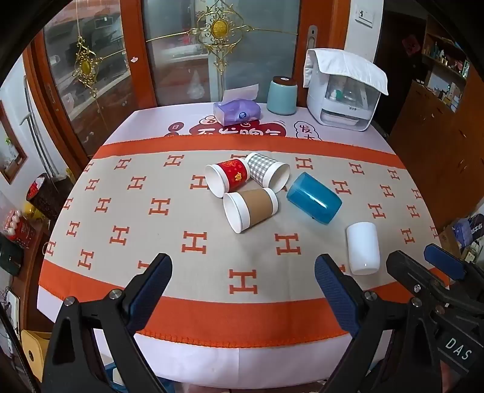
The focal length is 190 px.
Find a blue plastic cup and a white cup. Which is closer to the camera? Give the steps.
Blue plastic cup: pixel (315, 198), depth ~ 33.1 cm
White cup: pixel (363, 247), depth ~ 27.1 cm
Depths: 27.1 < 33.1
Answer: white cup
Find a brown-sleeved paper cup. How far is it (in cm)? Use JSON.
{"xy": [251, 208], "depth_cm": 30.7}
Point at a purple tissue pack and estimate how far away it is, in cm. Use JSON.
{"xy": [237, 111], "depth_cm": 53.5}
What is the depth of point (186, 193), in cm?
39.5
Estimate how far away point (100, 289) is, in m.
0.255
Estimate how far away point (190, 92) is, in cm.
67.6
